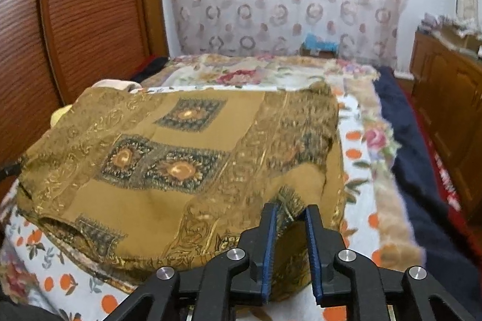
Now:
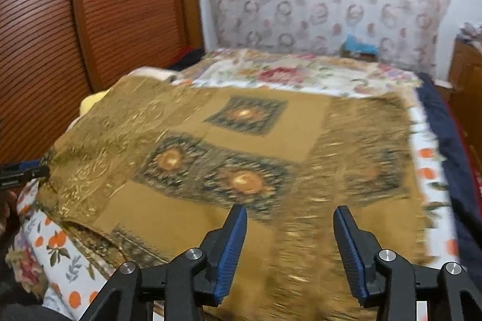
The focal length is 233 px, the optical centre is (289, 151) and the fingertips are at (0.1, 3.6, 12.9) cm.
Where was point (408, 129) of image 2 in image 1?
[337, 115]
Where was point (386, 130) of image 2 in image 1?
[311, 116]
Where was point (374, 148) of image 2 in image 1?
[297, 133]
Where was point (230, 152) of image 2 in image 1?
[171, 147]
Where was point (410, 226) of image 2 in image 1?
[320, 199]
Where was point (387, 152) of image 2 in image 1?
[308, 136]
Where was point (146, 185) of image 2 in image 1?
[104, 181]
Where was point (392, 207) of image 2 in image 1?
[303, 182]
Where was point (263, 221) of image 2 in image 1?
[189, 199]
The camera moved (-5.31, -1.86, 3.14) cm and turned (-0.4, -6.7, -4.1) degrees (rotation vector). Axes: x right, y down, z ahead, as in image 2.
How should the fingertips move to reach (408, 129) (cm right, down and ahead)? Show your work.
In image 1: (337, 115)
Lens distortion: too large to triangulate
Estimated depth ≈ 26.3 cm
Right of the camera ≈ 15.0 cm
Down from the camera ≈ -2.7 cm
Offset = (right, down, depth) − fingertips = (15.0, -2.7, 26.3) − (0.1, 3.6, 12.9) = (14.9, -6.3, 13.4) cm
Between the fingers? no
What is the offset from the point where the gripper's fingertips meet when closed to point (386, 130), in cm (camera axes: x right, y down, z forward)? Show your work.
In image 1: (311, 116)
Lens distortion: too large to triangulate
Estimated depth ≈ 27.3 cm
Right of the camera ≈ 12.2 cm
Down from the camera ≈ -2.6 cm
Offset = (right, down, depth) − fingertips = (12.2, -2.6, 27.3) − (0.1, 3.6, 12.9) = (12.1, -6.2, 14.4) cm
Between the fingers? no
